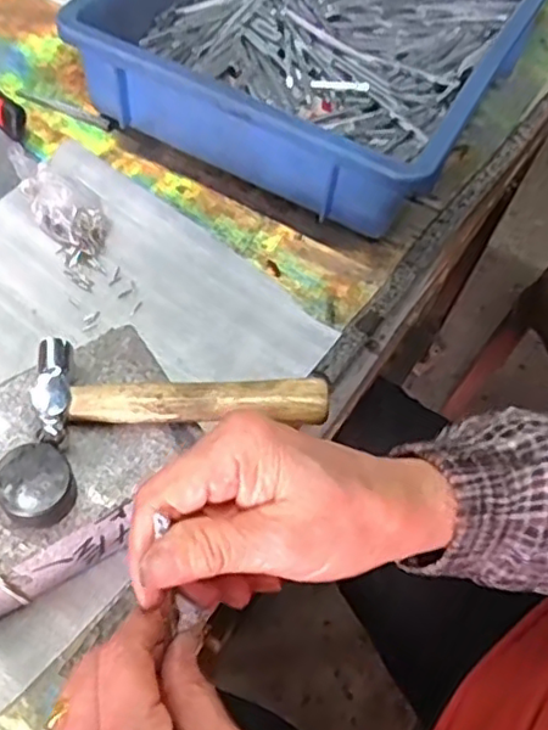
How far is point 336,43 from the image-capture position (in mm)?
636

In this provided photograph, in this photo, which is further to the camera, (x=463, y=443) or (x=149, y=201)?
(x=149, y=201)

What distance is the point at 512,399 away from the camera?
3.910 ft

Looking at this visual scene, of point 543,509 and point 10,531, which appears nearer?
point 543,509

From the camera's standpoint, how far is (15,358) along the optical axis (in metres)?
0.45

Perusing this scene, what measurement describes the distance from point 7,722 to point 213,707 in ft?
0.49

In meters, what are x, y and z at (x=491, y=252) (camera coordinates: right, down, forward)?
(0.364, -0.184, 1.326)

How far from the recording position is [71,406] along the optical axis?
1.174 feet

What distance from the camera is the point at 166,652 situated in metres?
0.27

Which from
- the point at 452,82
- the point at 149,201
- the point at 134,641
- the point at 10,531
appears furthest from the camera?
the point at 452,82

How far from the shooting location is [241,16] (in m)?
0.65

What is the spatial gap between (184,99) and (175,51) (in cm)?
13.1

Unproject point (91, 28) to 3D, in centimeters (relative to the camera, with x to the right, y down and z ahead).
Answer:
(-13.2, -23.4, 51.5)

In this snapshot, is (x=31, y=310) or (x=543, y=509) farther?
(x=31, y=310)

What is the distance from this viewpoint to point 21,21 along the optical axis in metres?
0.65

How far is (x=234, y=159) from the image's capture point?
1.789 feet

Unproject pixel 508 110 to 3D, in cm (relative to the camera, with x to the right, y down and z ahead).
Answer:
(18.6, -20.4, 64.6)

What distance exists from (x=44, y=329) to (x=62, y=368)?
11.5 centimetres

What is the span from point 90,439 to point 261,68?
393 millimetres

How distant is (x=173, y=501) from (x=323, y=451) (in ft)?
0.20

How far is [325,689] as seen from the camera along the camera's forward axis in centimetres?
87.9

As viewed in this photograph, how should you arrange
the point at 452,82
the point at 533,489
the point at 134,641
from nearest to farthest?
the point at 134,641, the point at 533,489, the point at 452,82

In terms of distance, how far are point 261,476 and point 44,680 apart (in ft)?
0.64
